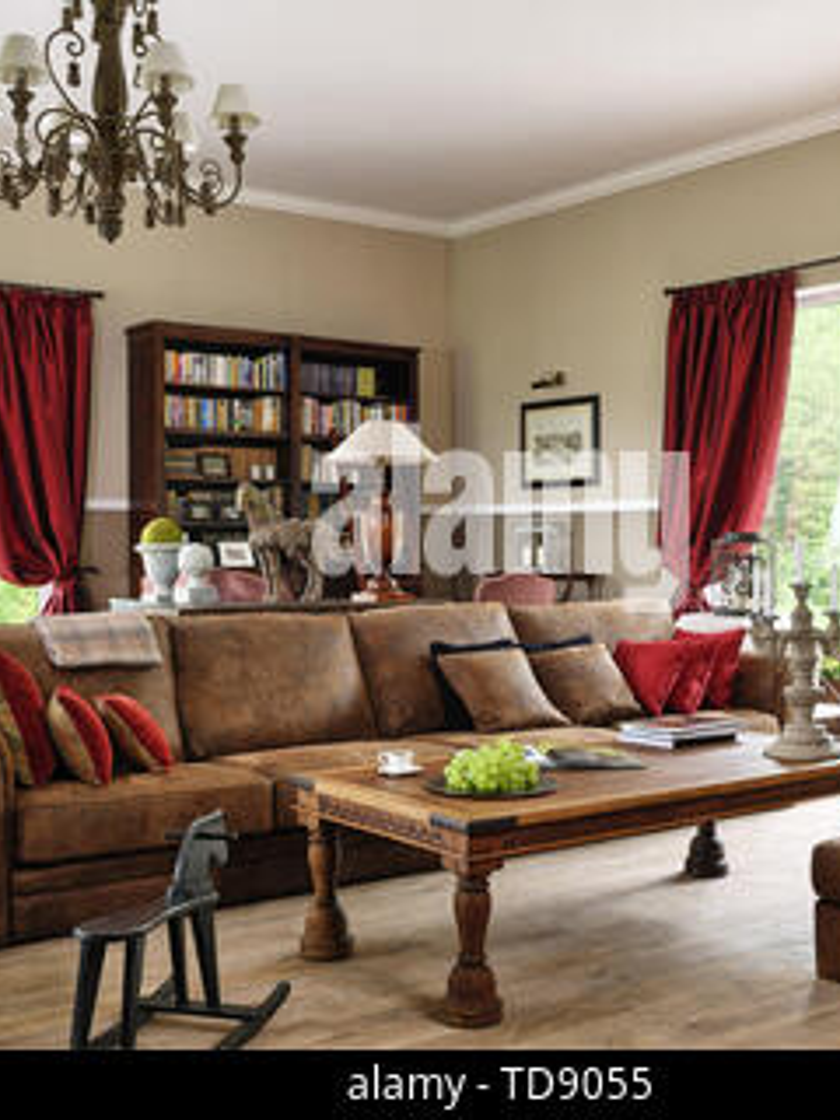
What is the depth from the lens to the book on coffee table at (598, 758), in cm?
365.1
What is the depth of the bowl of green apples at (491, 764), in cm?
323.5
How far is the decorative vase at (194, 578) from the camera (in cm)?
522.9
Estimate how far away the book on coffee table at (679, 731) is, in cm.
409.8
